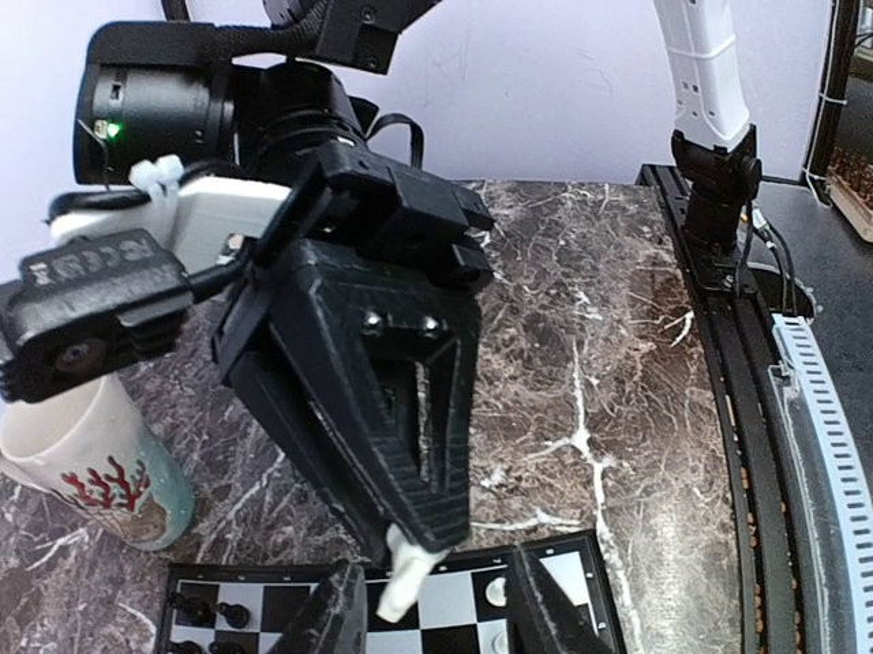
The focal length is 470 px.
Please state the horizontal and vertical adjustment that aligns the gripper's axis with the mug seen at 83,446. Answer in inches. 7.6 inches to the left and 2.2 inches down
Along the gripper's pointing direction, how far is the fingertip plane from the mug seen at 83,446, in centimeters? 9.9 centimeters
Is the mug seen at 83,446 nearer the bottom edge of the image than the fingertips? no
